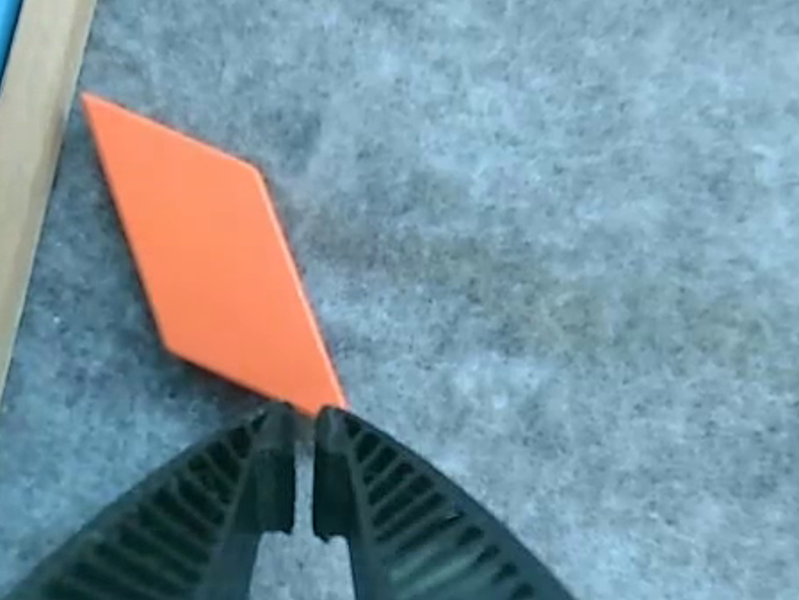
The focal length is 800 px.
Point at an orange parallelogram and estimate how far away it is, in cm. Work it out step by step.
Position in the image: (209, 248)
Edges: (140, 278), (280, 226)
Apparent size = √((280 - 140)² + (278 - 226)²) = 149 px
True size ≈ 2.5 cm
Distance from the camera = focal length · true size / apparent size = 800 · 2.5 / 149 = 13.4 cm
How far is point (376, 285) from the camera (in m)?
0.15
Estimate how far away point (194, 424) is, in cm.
14.0
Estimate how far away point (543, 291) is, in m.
0.15
